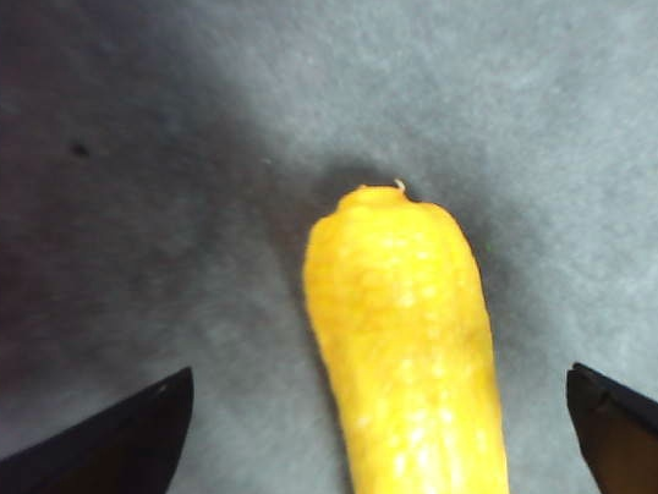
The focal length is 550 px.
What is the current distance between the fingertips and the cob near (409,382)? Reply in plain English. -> The gap from the gripper tips to the cob near (409,382) is around 1.0 cm.
